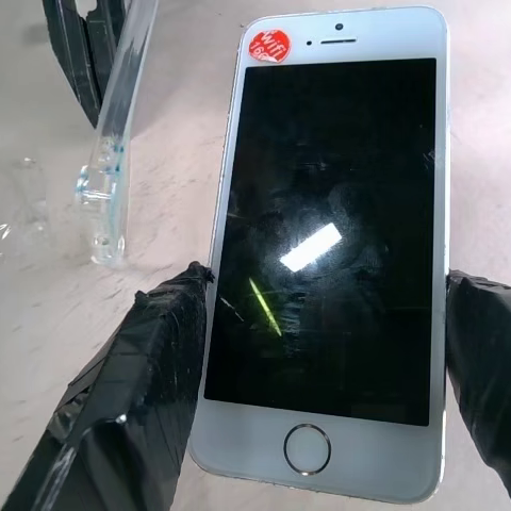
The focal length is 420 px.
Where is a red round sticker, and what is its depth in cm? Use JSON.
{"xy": [269, 47], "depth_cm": 11.6}
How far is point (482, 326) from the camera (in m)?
0.077
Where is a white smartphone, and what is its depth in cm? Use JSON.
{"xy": [322, 399], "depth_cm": 9.0}
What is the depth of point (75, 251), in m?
0.180
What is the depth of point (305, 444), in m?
0.089
